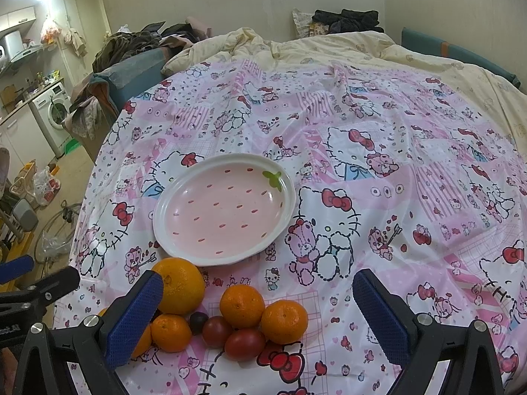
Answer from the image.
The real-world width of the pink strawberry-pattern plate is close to 19.7cm.
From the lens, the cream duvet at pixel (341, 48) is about 96.6cm away.
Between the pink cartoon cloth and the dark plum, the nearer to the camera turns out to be the dark plum.
